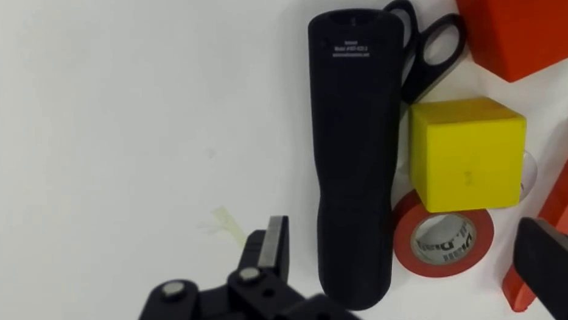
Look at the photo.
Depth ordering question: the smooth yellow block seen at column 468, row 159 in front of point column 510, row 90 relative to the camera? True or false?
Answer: true
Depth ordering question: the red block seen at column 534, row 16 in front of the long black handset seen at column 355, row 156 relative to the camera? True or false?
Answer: true
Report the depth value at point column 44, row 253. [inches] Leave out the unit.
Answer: 12.2
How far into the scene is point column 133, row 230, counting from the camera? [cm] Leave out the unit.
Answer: 29.7
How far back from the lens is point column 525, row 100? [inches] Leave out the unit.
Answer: 9.6
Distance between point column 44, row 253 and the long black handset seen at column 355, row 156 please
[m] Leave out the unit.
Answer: 0.234
